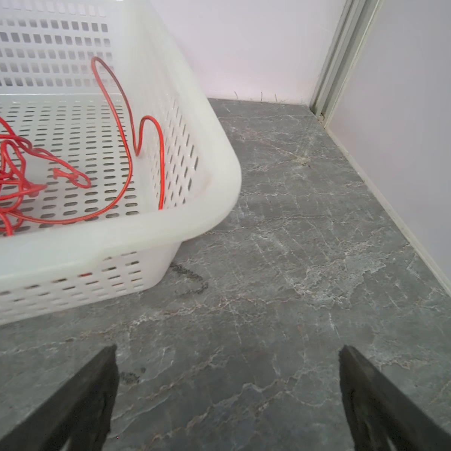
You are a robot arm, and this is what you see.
the basket @ (4,53) lateral offset from jaws: 0.246 m to the left.
fingertip plane to the basket @ (4,53): 0.269 m.
